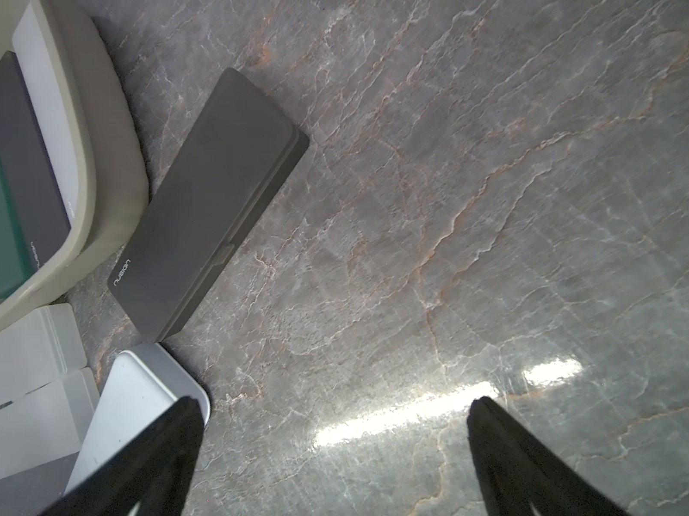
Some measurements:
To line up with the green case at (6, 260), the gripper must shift left.
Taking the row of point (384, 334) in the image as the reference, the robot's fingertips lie below it.
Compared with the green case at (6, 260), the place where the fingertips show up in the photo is lower.
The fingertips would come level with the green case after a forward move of 0.179 m.
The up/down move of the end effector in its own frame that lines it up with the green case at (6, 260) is 0.044 m down.
